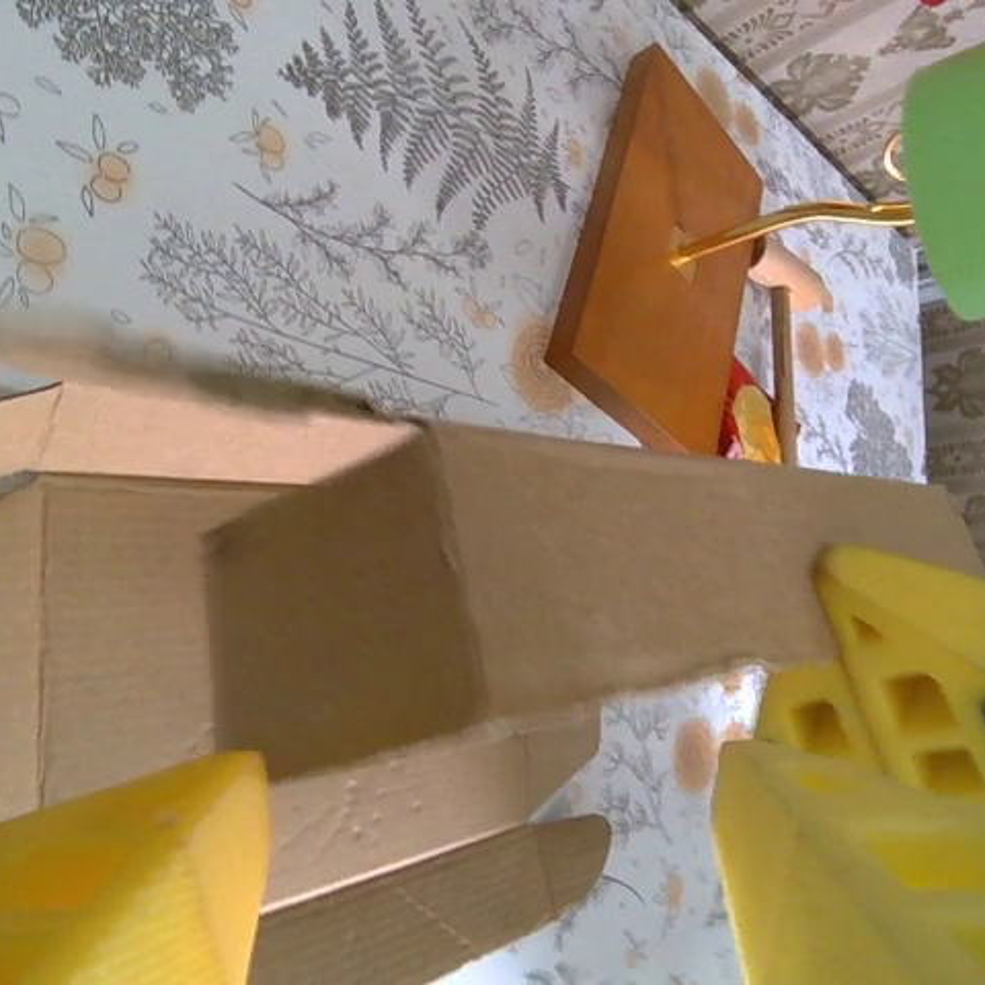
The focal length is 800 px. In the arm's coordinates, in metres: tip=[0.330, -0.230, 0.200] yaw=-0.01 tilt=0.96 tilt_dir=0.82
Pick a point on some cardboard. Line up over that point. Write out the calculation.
Cardboard: pixel (493, 573)
Spot straight below the gripper: (48, 712)
Error right in the image ≈ -0.005 m (as if seen from straight overhead; perspective puts the point's pixel right of the landing spot)
Error up in the image ≈ 0.024 m
Image right, in the arm's axes = (cos(yaw), sin(yaw)) = (cos(-0.01), sin(-0.01)) = (1.000, -0.010)
Image up, in the arm's axes = (-sin(yaw), cos(yaw)) = (0.010, 1.000)
Move = error right × image right + error up × image up = -0.005 × (1.000, -0.010) + 0.024 × (0.010, 1.000) = (-0.005, 0.024) m
Goal = tip + move = (0.330, -0.230) + (-0.005, 0.024) = (0.325, -0.206) m
Distance to move = √((-0.005)² + 0.024²) = 0.025 m
Lined up before moving (within 0.02 m)? 0.025 ≥ 0.02, so no
